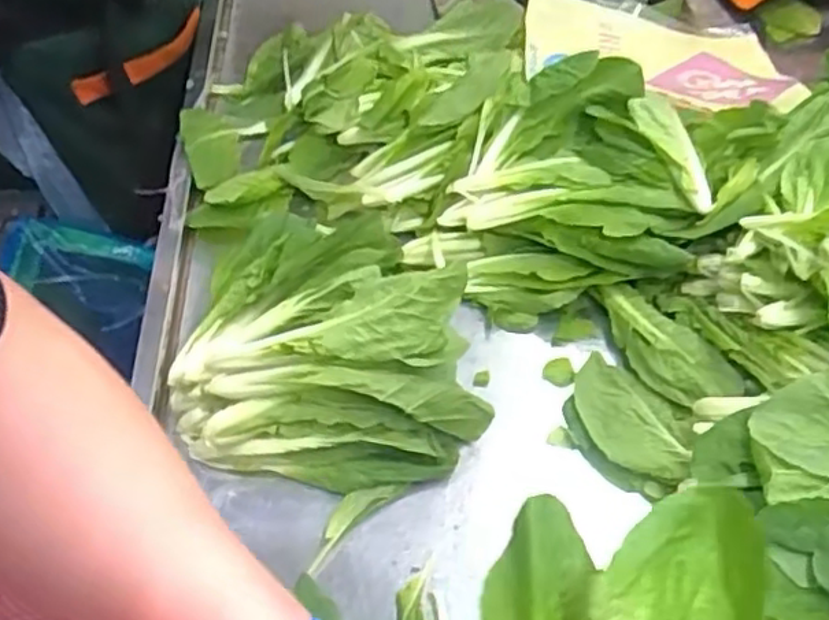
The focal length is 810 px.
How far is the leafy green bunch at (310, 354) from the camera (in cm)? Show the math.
Endpoints: (168, 404), (490, 404)
True size ≈ 24.9 cm
Size in pixels = 490 − 168 = 322 px
Depth = focal length × true size / size in pixels = 810 × 24.9 / 322 = 62.6 cm
